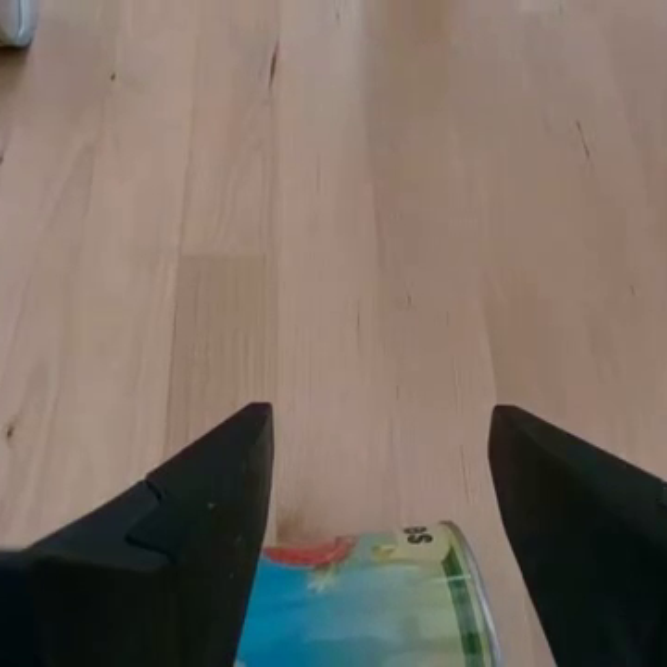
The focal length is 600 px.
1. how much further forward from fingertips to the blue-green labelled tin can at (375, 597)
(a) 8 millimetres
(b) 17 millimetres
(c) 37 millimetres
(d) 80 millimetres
c
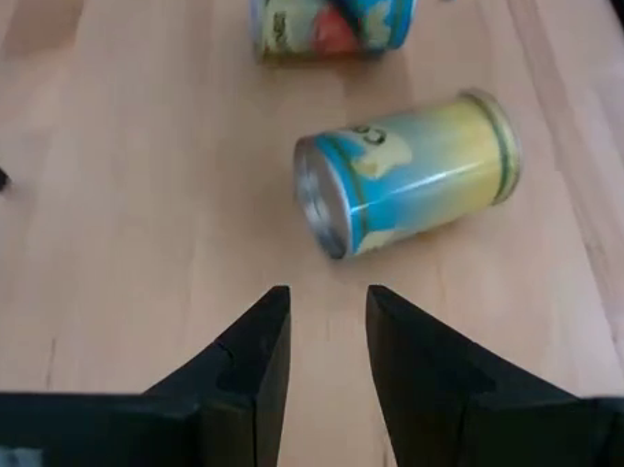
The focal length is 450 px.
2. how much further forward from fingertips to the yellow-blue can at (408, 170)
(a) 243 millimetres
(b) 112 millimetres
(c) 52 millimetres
b
